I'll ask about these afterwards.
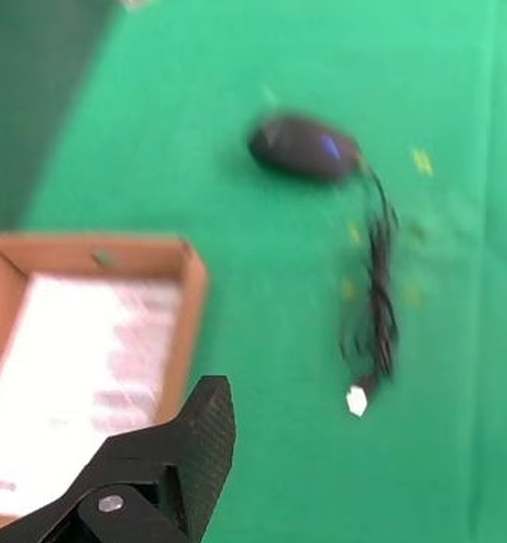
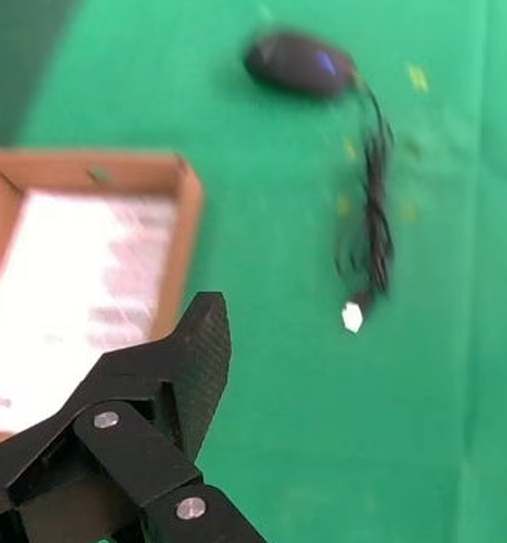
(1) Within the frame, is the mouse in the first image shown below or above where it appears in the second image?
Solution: below
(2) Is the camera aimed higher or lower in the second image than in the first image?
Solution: lower
